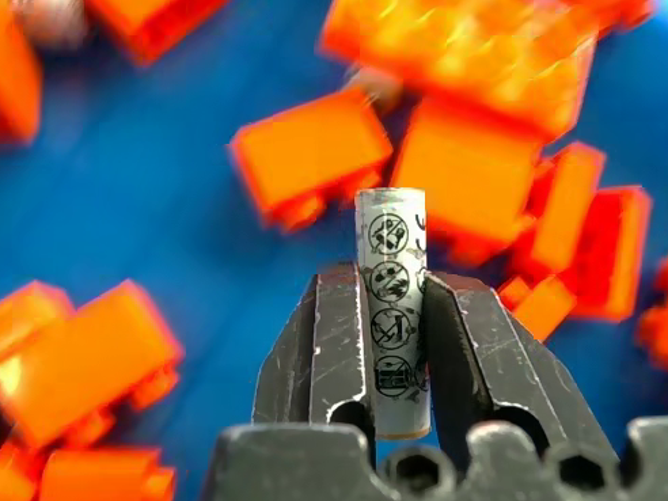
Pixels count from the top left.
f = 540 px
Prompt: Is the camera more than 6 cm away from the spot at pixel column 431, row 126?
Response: Yes

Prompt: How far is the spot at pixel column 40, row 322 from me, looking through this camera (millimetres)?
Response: 115 mm

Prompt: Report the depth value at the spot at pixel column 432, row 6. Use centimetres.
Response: 13.0 cm

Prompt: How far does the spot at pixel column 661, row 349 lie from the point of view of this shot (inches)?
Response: 4.9 in

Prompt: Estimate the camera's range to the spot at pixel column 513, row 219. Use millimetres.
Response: 129 mm

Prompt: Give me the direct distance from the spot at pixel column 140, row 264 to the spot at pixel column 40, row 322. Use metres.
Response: 0.029 m

